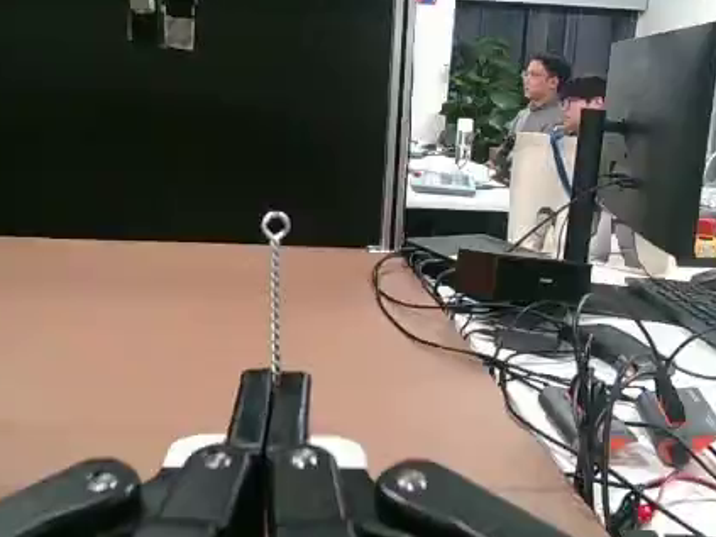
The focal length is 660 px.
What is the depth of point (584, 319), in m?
1.03
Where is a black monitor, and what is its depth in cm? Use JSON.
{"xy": [660, 82], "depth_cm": 100.6}
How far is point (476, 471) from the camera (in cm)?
59.4
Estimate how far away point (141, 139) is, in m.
1.32
